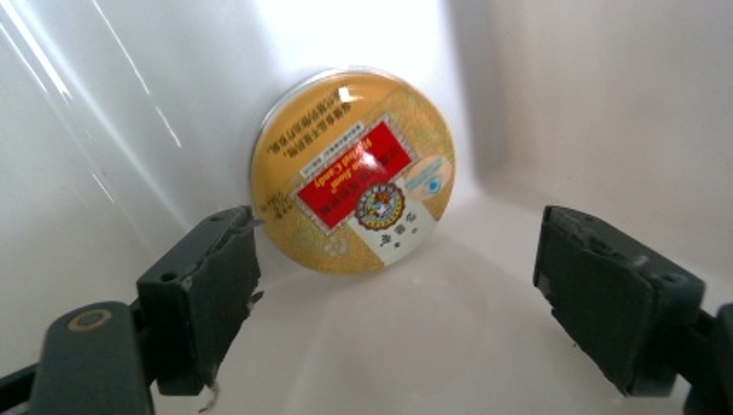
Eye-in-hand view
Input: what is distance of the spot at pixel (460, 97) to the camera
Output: Somewhere near 5.9 in.
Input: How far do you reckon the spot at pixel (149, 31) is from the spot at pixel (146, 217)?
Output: About 2.4 in.
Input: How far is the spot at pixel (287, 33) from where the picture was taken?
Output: Depth: 4.9 in.
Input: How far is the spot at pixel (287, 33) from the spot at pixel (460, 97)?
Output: Estimated: 2.8 in.
